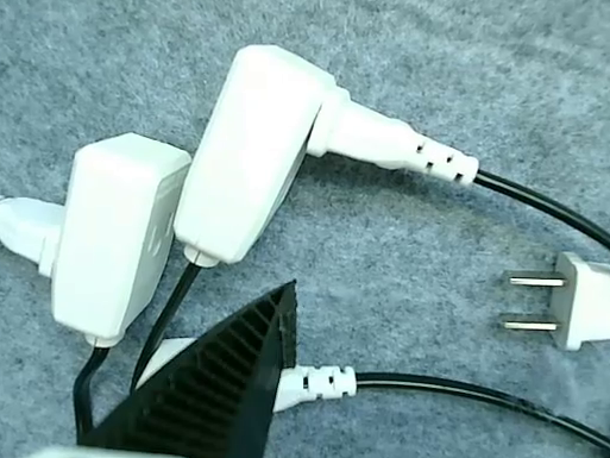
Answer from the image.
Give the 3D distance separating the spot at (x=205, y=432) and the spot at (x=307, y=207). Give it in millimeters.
75 millimeters
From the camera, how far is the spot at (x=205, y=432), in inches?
3.5 inches
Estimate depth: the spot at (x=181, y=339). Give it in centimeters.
16.5 centimeters
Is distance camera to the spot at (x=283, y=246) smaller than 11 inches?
Yes
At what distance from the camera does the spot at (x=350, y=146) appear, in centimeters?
12.0 centimeters
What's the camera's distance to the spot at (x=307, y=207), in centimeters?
15.0 centimeters
